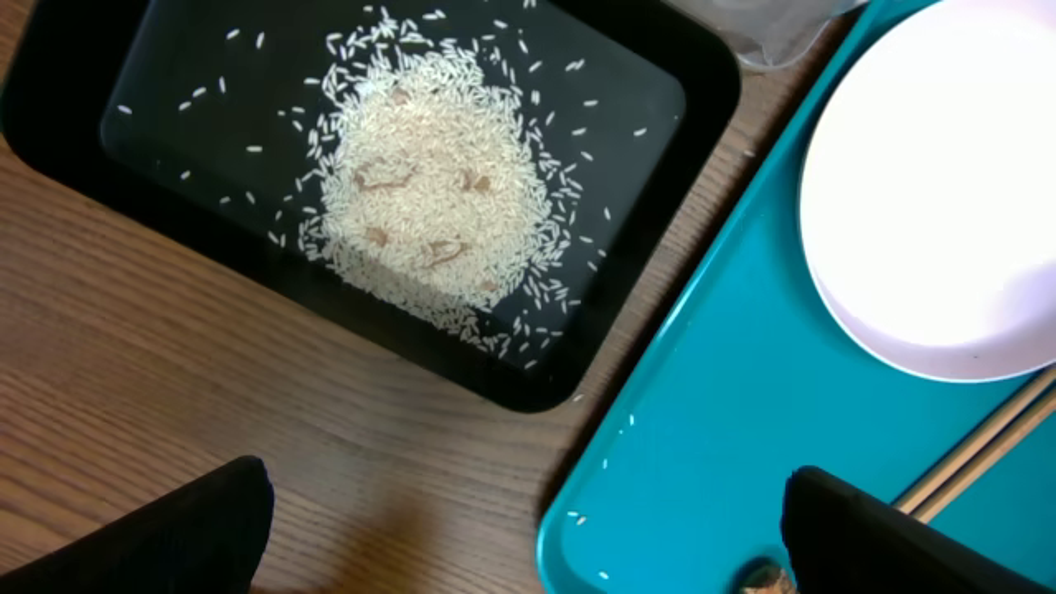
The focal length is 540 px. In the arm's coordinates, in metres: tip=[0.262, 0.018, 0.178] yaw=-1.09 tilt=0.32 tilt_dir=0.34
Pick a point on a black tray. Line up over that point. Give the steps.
Black tray: pixel (71, 60)
Spot straight below the gripper: (511, 313)
Error right in the picture ~ -0.193 m
Error up in the picture ~ 0.114 m
Picture right, in the arm's axes = (cos(yaw), sin(yaw)) = (cos(-1.09), sin(-1.09)) = (0.462, -0.887)
Picture up, in the arm's axes = (-sin(yaw), cos(yaw)) = (0.887, 0.462)
Move = error right * picture right + error up * picture up = -0.193 * (0.462, -0.887) + 0.114 * (0.887, 0.462) = (0.012, 0.224) m
New position = tip + move = (0.262, 0.018) + (0.012, 0.224) = (0.274, 0.242) m
Distance to move = sqrt(0.012**2 + 0.224**2) = 0.224 m
Lined up to begin with (within 0.02 m)? 0.224 >= 0.02, so no
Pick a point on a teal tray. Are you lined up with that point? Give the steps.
Teal tray: pixel (756, 398)
Spot straight below the gripper: (511, 313)
Error right in the picture ~ 0.132 m
Error up in the picture ~ -0.047 m
Picture right, in the arm's axes = (cos(yaw), sin(yaw)) = (cos(-1.09), sin(-1.09)) = (0.462, -0.887)
Picture up, in the arm's axes = (-sin(yaw), cos(yaw)) = (0.887, 0.462)
Move = error right * picture right + error up * picture up = 0.132 * (0.462, -0.887) + (-0.047) * (0.887, 0.462) = (0.019, -0.139) m
New position = tip + move = (0.262, 0.018) + (0.019, -0.139) = (0.281, -0.121) m
Distance to move = sqrt(0.019**2 + (-0.139)**2) = 0.140 m
Lined up (within 0.02 m)? 0.140 >= 0.02, so no
